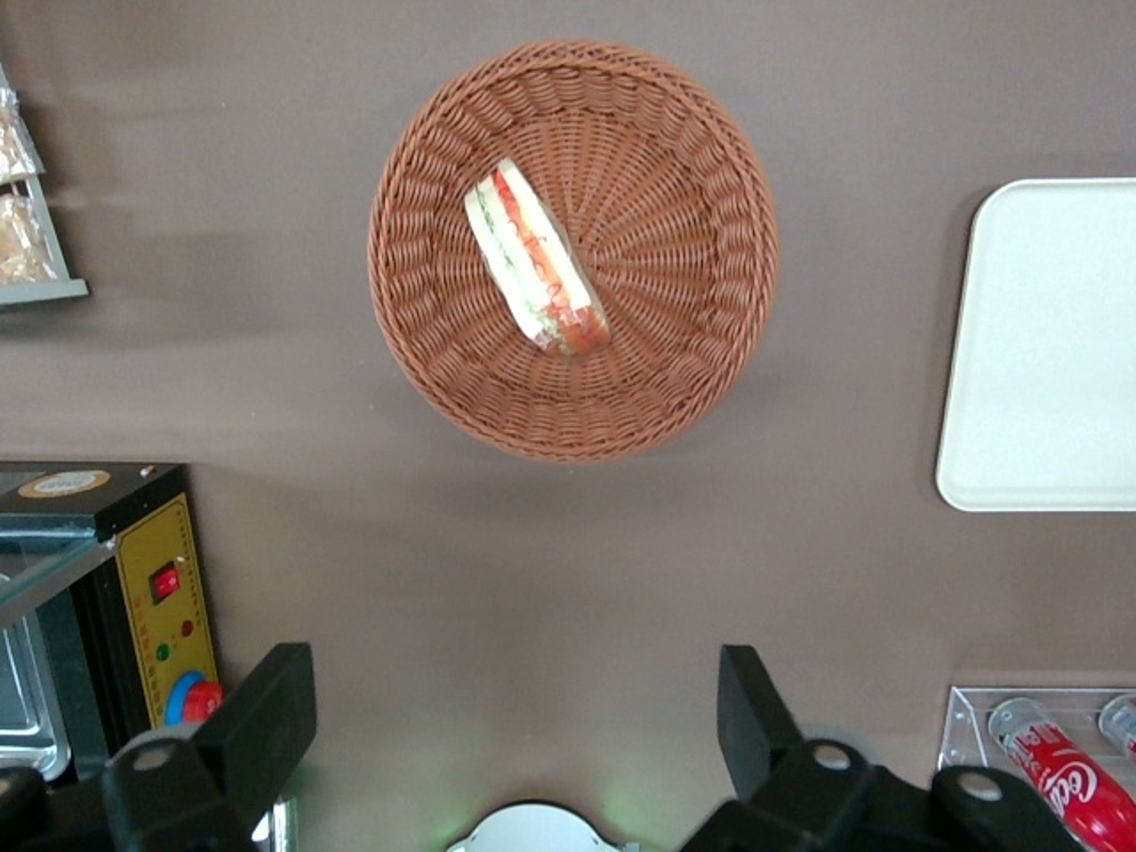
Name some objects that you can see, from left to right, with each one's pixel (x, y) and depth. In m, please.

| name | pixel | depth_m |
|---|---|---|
| gray rack | [66, 286] | 0.537 |
| wrapped sandwich | [549, 297] | 0.433 |
| brown wicker basket | [661, 196] | 0.515 |
| white tray | [1041, 407] | 0.561 |
| red soda can | [1090, 803] | 0.533 |

